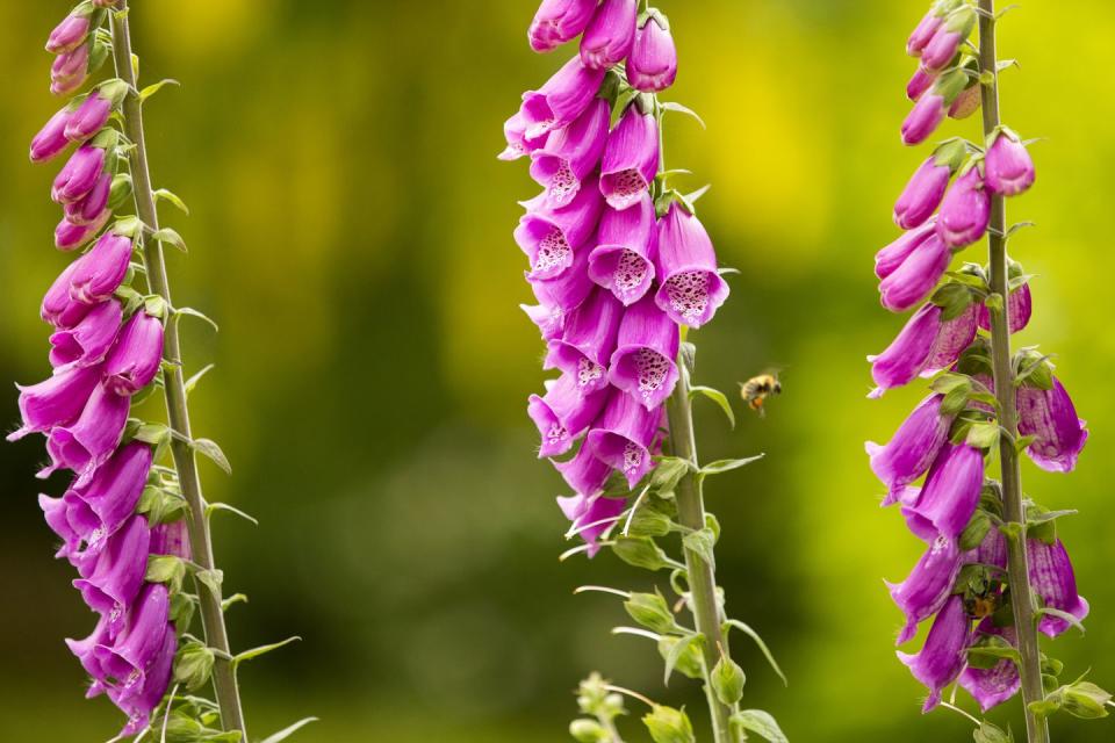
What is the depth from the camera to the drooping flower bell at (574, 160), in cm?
188.1
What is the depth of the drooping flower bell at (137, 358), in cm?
188.9
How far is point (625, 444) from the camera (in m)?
1.881
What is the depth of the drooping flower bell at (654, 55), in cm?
186.3
